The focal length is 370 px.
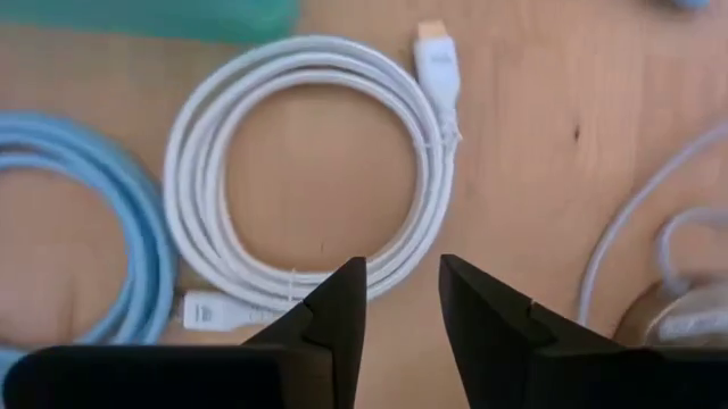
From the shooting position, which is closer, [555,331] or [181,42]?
[555,331]

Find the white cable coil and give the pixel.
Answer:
(188, 170)

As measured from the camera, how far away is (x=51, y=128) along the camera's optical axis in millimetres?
174

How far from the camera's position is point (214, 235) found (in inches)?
7.06

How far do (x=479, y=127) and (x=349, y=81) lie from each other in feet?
0.235

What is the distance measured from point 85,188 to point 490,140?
0.210 m

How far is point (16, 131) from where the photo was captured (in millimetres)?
177

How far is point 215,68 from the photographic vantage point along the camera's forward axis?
0.181 m

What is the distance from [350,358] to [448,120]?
13.2 cm

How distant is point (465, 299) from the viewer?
0.272ft

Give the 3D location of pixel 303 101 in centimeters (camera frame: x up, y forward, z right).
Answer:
(5.3, 18.6, -3.2)

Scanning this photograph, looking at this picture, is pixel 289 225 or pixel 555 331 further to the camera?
pixel 289 225

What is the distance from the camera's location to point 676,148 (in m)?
0.197

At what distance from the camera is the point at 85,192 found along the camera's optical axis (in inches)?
7.27

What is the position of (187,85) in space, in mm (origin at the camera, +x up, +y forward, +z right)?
(60, 181, -89)

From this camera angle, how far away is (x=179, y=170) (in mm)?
175
